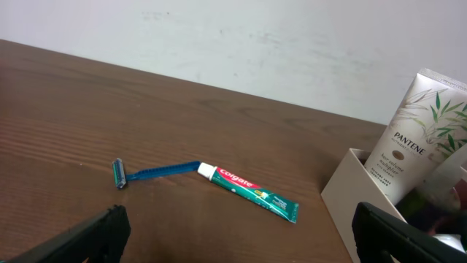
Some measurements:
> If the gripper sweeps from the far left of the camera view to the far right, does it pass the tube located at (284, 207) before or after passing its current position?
after
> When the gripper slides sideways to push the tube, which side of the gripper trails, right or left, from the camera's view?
left
